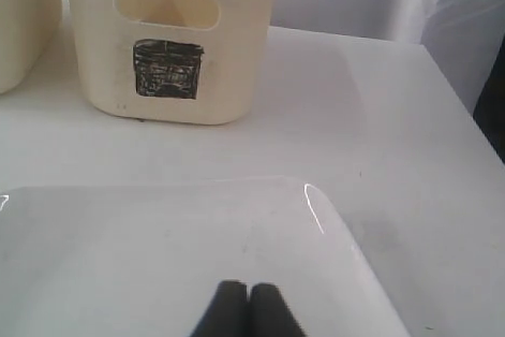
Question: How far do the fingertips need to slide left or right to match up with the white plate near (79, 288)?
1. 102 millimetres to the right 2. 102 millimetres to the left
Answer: 2

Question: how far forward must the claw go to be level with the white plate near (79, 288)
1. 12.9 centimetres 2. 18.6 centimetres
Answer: 2

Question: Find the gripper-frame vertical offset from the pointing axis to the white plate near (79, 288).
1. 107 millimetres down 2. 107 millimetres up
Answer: 1

